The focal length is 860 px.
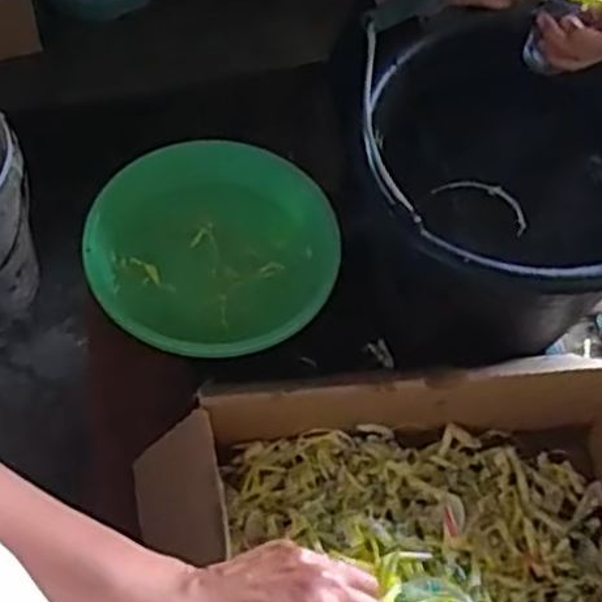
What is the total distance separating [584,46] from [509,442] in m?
0.34

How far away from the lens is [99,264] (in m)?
0.78

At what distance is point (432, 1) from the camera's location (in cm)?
71.7

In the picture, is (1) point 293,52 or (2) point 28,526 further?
(1) point 293,52

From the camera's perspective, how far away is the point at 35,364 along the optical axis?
60.83 inches

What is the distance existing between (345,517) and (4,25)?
114.1 centimetres

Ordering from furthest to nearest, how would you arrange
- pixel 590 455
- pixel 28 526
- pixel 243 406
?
1. pixel 590 455
2. pixel 243 406
3. pixel 28 526

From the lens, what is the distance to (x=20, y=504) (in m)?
0.43

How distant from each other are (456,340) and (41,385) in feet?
3.23

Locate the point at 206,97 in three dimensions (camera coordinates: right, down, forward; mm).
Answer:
(-187, -401, 1673)

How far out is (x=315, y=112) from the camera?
1.73 metres

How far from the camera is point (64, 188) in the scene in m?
1.65

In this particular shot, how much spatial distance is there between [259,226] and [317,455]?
0.24 m

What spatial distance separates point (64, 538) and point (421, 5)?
20.22 inches

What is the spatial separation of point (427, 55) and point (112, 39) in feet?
3.31

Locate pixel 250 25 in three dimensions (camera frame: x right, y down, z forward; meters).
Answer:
(-0.099, -0.522, 1.619)

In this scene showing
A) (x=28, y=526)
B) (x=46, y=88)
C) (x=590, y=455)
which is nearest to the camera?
(x=28, y=526)

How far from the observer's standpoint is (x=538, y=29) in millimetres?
701

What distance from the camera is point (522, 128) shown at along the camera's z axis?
0.76m

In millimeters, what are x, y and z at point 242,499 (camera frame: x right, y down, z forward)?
(-50, 165, 717)

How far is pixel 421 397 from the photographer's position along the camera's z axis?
69.9 centimetres

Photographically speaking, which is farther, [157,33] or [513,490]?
[157,33]

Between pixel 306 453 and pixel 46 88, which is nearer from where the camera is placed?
pixel 306 453
